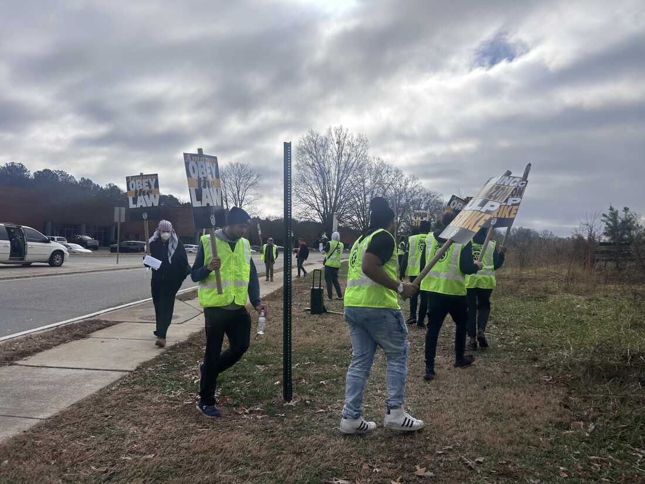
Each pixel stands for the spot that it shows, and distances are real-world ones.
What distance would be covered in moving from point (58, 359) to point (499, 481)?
543cm

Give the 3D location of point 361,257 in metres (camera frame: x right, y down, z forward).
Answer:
(0.32, 0.13, 4.14)

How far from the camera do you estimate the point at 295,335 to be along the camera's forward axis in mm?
8266

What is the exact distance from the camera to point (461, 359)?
6191mm

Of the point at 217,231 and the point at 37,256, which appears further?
the point at 37,256

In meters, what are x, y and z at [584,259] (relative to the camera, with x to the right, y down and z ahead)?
(8.16, 0.55, 15.55)

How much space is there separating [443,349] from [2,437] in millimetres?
5460

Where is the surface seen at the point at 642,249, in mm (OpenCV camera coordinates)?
(7450, 178, 11617)

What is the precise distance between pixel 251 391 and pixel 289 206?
6.61 ft

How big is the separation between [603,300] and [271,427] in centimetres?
859

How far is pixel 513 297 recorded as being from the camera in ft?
42.5

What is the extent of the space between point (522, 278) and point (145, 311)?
39.7 feet

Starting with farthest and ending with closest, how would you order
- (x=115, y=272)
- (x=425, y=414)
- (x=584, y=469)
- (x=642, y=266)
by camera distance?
(x=115, y=272)
(x=642, y=266)
(x=425, y=414)
(x=584, y=469)

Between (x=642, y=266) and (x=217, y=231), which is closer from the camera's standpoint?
(x=217, y=231)

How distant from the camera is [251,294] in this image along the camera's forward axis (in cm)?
497

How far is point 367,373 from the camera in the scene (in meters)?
4.21

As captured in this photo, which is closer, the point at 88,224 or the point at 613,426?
the point at 613,426

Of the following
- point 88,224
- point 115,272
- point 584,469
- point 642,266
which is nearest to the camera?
point 584,469

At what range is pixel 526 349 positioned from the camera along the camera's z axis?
23.0ft

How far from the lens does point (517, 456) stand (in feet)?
12.2

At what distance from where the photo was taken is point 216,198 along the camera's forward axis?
4.93 m

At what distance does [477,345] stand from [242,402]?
12.6 feet

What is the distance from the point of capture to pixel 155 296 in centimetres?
738
